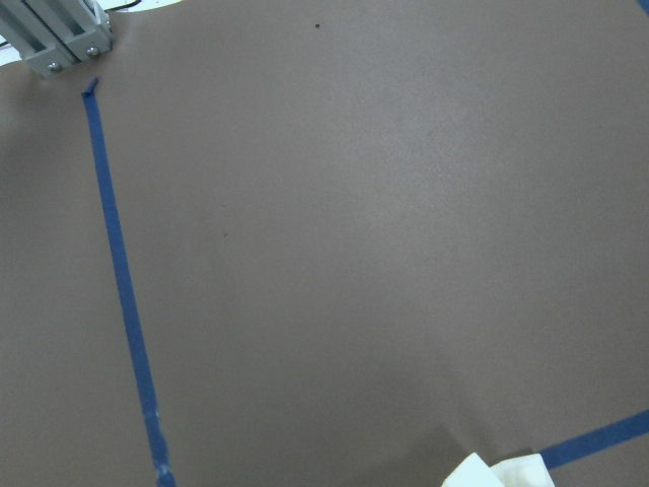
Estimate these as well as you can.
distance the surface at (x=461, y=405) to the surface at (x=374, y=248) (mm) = 103
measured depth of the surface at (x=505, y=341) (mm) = 263
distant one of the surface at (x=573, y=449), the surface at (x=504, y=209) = surface at (x=504, y=209)
